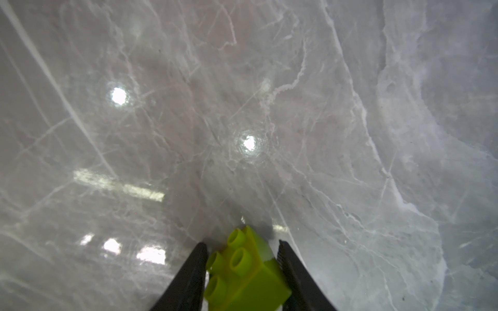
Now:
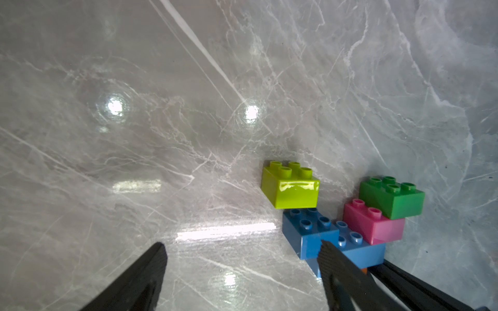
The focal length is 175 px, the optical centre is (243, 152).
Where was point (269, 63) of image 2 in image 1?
[130, 72]
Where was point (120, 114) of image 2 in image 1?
out of view
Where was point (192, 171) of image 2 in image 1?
out of view
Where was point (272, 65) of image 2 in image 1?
[136, 77]
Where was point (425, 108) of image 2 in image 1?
[380, 206]
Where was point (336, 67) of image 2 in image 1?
[247, 111]
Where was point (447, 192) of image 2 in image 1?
out of view
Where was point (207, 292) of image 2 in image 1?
out of view
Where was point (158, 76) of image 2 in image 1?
out of view
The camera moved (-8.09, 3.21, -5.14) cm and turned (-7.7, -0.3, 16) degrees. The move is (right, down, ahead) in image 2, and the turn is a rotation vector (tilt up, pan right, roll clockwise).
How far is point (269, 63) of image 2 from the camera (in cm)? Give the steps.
In image 1: (130, 72)
Lens distortion: small, but non-square pixels can throw off triangulation
Depth by eye: about 13.0 cm
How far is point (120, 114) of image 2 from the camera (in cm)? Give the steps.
In image 1: out of view, so can't triangulate
Depth by eye: about 11.6 cm
